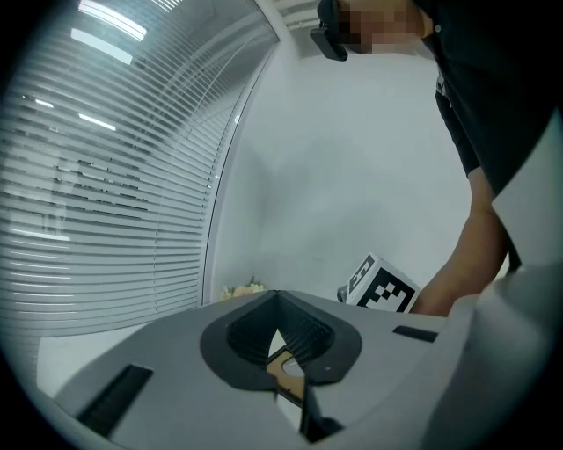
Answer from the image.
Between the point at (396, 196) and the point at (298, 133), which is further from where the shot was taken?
point at (298, 133)
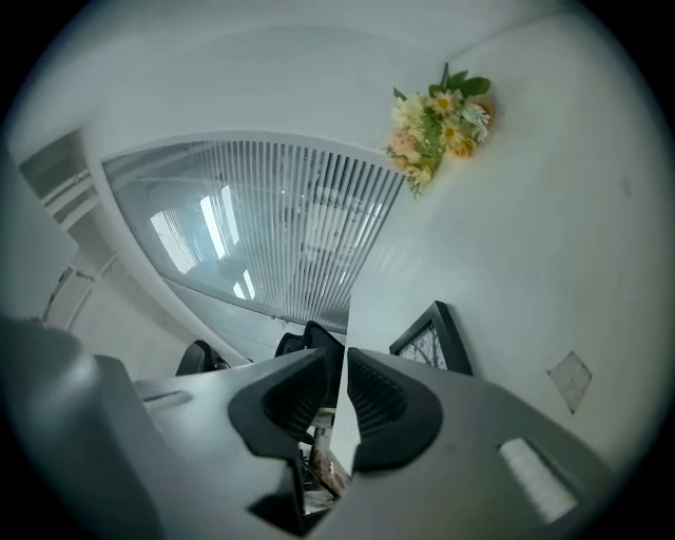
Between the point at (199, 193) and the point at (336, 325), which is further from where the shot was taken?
point at (336, 325)
